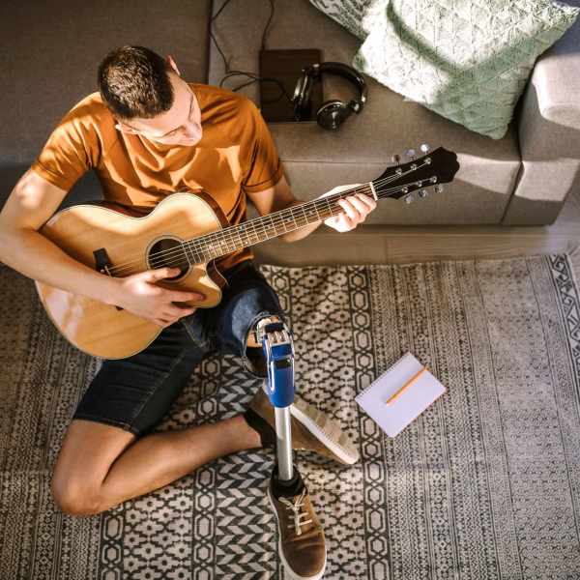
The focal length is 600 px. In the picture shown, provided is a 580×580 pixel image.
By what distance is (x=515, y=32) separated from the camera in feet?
5.34

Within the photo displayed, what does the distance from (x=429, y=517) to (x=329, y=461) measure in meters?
0.34

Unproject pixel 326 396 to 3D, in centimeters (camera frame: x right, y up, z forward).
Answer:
(12, -34, 193)

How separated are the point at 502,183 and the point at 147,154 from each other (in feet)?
3.61

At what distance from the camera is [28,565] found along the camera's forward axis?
1.76 meters

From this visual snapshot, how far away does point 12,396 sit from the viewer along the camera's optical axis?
1.94 m

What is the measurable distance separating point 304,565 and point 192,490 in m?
0.40

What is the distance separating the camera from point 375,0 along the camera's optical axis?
71.2 inches

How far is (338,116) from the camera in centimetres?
179

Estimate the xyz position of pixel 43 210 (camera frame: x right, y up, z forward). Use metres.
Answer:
(-0.63, 0.20, 1.54)

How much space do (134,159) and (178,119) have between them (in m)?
0.23

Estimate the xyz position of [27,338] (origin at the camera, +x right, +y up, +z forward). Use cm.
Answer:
(-88, -16, 201)

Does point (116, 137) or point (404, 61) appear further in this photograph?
point (404, 61)

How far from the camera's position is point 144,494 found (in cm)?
179

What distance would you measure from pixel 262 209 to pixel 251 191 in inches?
2.7

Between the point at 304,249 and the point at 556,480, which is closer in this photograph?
the point at 556,480

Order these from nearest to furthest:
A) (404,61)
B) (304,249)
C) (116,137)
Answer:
(116,137) → (404,61) → (304,249)

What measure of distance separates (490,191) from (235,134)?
896 mm

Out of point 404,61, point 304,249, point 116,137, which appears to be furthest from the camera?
point 304,249

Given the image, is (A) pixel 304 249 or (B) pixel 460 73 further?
(A) pixel 304 249

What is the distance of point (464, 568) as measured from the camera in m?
1.74

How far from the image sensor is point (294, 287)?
209 centimetres

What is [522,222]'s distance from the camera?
211cm
